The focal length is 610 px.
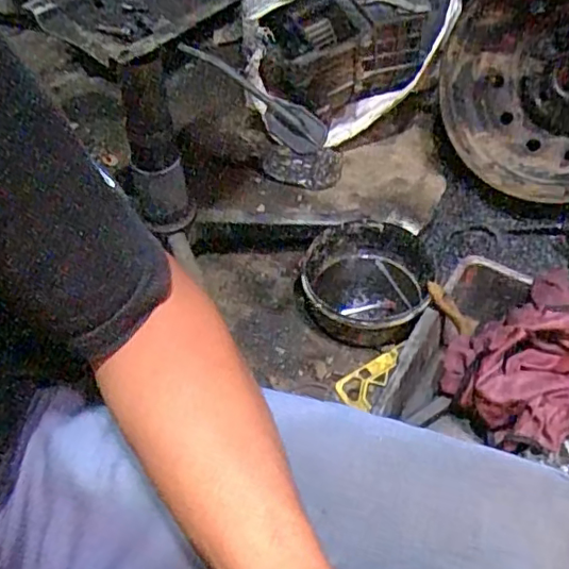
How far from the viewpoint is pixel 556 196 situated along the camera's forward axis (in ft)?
3.149

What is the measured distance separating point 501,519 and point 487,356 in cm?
43.4

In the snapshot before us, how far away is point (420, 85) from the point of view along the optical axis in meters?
1.070

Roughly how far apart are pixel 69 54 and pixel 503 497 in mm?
610

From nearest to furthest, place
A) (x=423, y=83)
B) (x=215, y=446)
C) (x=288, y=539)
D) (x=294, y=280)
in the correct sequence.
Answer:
(x=288, y=539)
(x=215, y=446)
(x=294, y=280)
(x=423, y=83)

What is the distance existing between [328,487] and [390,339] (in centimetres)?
55.6

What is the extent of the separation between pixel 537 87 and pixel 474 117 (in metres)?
0.116

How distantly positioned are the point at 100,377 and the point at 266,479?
5.27 inches

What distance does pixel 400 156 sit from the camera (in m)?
1.112

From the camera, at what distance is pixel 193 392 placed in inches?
13.32

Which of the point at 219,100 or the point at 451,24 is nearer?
the point at 451,24

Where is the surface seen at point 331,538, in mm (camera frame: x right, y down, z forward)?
(25, 134, 323)

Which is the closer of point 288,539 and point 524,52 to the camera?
point 288,539

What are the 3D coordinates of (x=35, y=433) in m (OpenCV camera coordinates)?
(-0.172, 0.103, 0.423)

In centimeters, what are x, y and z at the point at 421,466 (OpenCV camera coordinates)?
(7.5, 9.9, 33.3)

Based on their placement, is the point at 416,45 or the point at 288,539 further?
the point at 416,45

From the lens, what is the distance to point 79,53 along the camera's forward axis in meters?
0.665

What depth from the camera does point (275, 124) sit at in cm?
62.0

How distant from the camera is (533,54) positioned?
100.0cm

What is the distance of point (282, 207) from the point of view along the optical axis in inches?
42.19

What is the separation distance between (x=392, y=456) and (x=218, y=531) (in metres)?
0.107

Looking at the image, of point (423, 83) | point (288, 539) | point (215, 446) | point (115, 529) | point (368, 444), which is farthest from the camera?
point (423, 83)

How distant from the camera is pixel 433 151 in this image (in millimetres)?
1078
